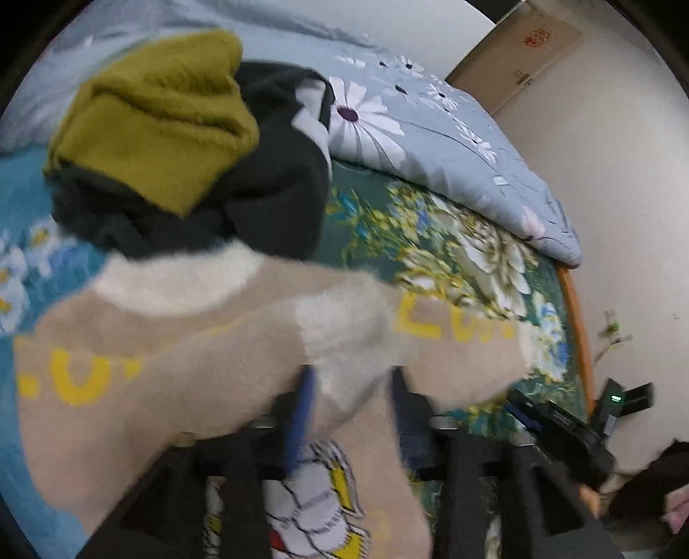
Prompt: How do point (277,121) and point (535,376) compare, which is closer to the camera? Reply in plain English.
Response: Between point (277,121) and point (535,376), the one closer to the camera is point (277,121).

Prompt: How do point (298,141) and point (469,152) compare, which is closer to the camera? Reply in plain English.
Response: Between point (298,141) and point (469,152), the one closer to the camera is point (298,141).

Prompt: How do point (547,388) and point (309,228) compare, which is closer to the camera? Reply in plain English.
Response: Between point (547,388) and point (309,228), the one closer to the camera is point (309,228).

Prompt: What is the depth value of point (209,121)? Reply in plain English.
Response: Judging by eye, point (209,121) is 16.8cm from the camera.

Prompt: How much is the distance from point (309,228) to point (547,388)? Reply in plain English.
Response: The straight-line distance between point (309,228) and point (547,388) is 55.1cm.

